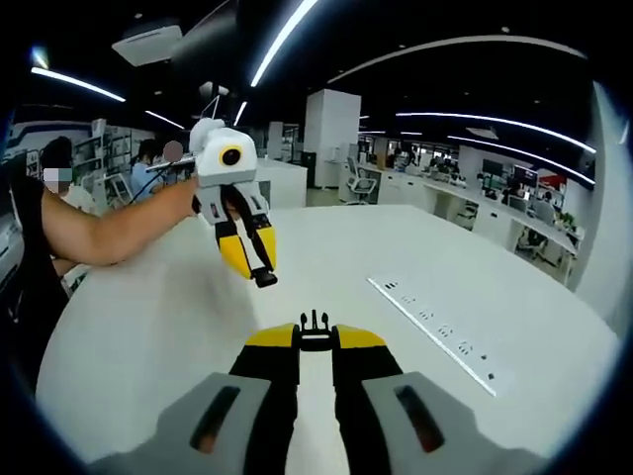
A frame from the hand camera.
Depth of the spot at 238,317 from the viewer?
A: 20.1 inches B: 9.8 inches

B

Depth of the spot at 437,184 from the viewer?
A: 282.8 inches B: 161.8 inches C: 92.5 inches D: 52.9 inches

C

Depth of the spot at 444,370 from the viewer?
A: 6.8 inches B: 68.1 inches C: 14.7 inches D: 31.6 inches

A

